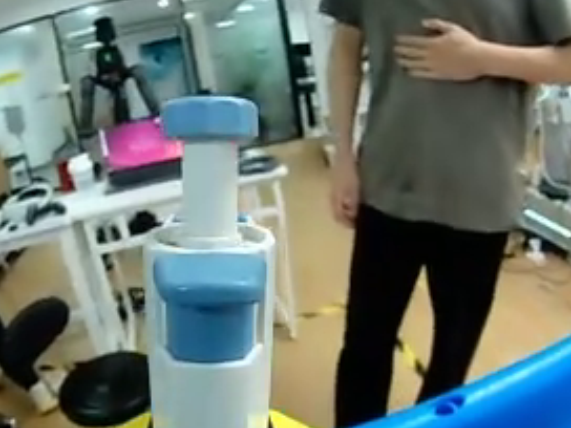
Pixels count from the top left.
i need the depth for the pipette near (210, 315)
Reply in plain English.
Maybe 0.08 m.

Camera-to-point at (85, 99) range? Reply in plain English.
2.66 m or so.

what depth is the point at (423, 103) at
Reply in plain English.
Somewhere near 0.73 m.

How much distance separates the camera from the point at (26, 387)? Reply in plain English.
It's 1.47 m away.

Could you estimate how far the point at (7, 231) is from the camera? Reply in plain English.
I'd estimate 1.37 m.

Estimate how far from the lens the point at (147, 202) is. Reply in plain English.
1.51 m.

